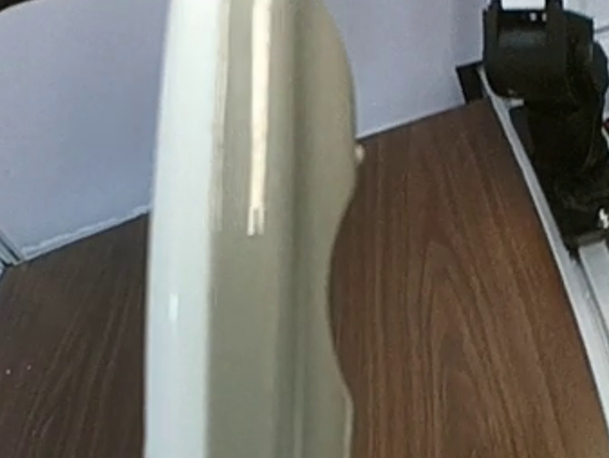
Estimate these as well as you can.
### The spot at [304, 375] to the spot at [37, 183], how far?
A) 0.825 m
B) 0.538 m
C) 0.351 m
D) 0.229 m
A)

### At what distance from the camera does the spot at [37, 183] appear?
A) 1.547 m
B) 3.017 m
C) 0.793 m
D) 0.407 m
C)

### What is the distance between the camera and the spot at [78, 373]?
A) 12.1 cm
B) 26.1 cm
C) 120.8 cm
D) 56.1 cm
D)

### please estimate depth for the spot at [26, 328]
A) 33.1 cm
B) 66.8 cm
B)

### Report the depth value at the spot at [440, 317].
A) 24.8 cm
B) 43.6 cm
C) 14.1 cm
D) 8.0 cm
B)

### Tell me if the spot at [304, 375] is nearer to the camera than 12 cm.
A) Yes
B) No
A)

